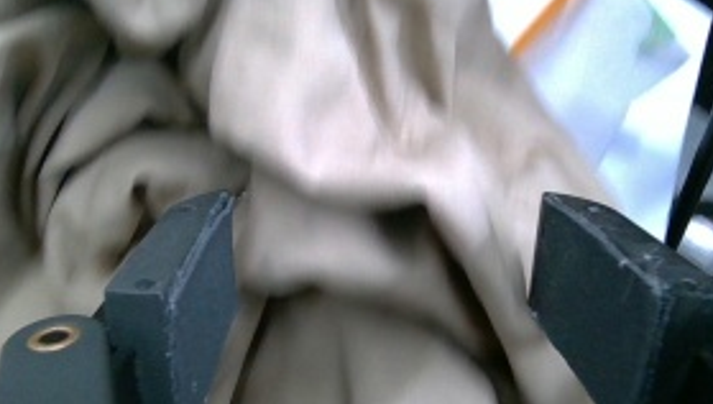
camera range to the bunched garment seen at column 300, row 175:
101 millimetres.
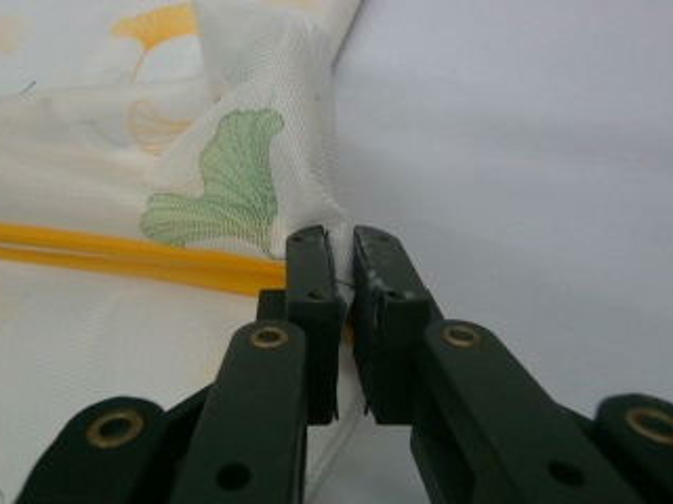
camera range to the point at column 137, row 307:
159 millimetres.
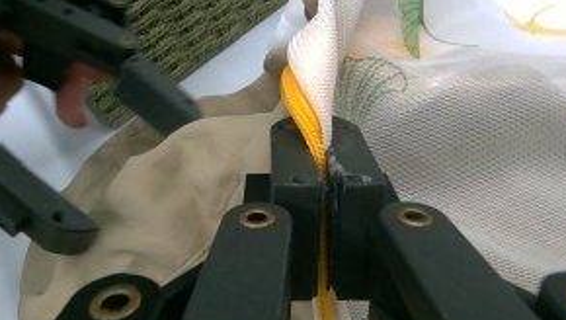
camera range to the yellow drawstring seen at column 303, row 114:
101 millimetres.
